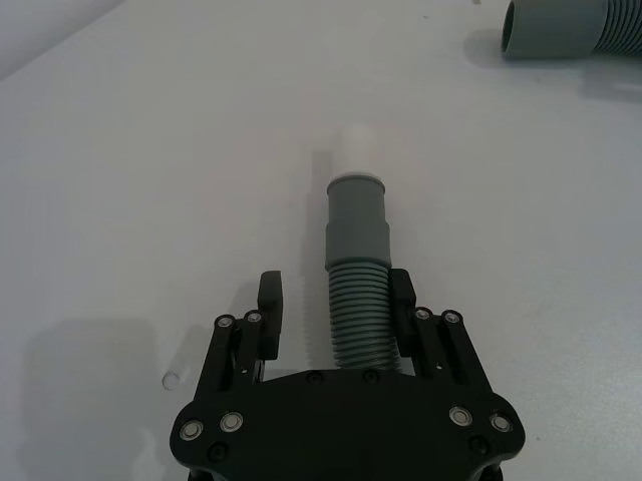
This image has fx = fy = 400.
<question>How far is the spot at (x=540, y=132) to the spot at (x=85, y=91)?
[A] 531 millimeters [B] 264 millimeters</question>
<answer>B</answer>
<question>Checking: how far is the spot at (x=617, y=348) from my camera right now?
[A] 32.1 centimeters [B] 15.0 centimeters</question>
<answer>B</answer>
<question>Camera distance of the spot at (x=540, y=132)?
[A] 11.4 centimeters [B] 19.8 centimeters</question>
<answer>B</answer>
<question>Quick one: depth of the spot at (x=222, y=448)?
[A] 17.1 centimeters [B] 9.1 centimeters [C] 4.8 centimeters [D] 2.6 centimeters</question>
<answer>B</answer>
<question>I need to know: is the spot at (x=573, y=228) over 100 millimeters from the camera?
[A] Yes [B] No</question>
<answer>A</answer>
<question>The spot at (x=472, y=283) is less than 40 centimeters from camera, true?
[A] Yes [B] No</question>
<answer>A</answer>
